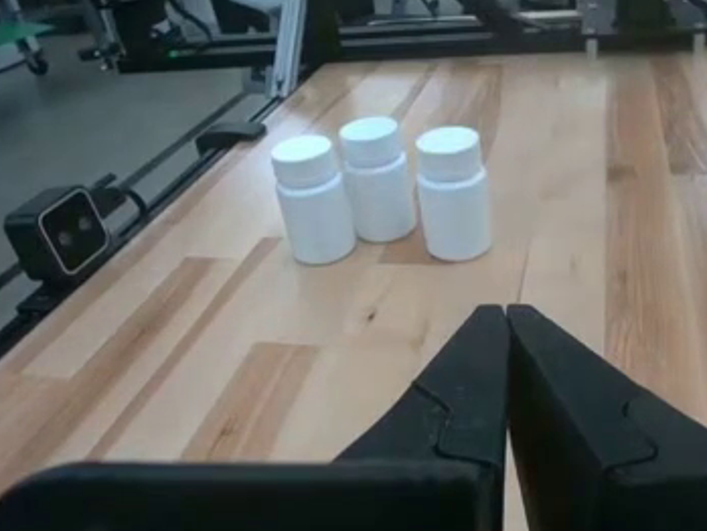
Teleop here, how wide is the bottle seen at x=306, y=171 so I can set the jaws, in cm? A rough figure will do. ~4 cm
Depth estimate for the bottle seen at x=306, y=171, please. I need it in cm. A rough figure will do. ~37 cm
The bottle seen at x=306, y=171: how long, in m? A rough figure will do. ~0.08 m
